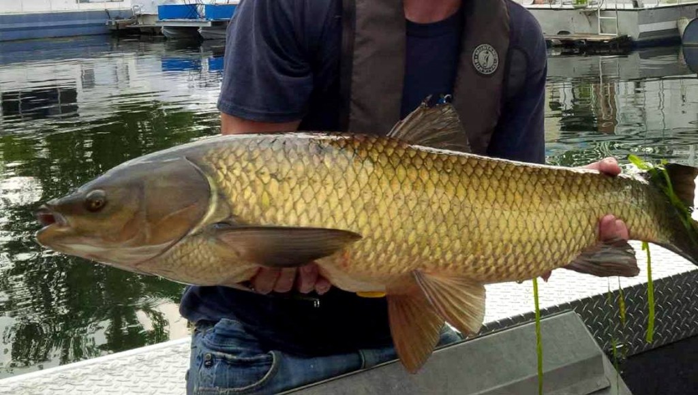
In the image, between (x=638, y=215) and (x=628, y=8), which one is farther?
(x=628, y=8)

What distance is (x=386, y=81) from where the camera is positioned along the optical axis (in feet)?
7.92

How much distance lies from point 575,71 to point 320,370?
22.4m

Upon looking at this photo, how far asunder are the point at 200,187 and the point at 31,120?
16.9 m

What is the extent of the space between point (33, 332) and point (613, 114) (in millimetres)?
12847

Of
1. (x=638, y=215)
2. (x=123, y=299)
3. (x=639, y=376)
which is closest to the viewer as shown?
(x=638, y=215)

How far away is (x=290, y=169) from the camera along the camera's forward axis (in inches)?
77.6

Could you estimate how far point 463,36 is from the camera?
2.51 meters

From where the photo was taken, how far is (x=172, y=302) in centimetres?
672

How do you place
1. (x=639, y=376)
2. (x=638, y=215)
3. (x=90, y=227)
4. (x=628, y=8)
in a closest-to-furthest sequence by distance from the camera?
(x=90, y=227) < (x=638, y=215) < (x=639, y=376) < (x=628, y=8)

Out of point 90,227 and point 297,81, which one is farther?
point 297,81

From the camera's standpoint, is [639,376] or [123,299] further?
[123,299]

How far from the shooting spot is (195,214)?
6.25 ft

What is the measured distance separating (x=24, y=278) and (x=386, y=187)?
626 centimetres

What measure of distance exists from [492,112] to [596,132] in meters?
12.2

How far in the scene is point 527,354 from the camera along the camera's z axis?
261cm

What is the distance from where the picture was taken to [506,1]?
2.66m

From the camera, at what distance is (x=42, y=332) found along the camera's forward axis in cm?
631

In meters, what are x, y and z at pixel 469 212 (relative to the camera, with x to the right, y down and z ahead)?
(0.34, 0.04, 2.12)

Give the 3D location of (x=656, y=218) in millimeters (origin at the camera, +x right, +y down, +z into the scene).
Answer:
(950, 64, 2352)

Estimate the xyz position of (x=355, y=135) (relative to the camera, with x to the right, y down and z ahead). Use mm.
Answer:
(18, -170, 2092)

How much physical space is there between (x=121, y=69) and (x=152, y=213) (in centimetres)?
2843

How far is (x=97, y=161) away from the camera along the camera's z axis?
41.0ft
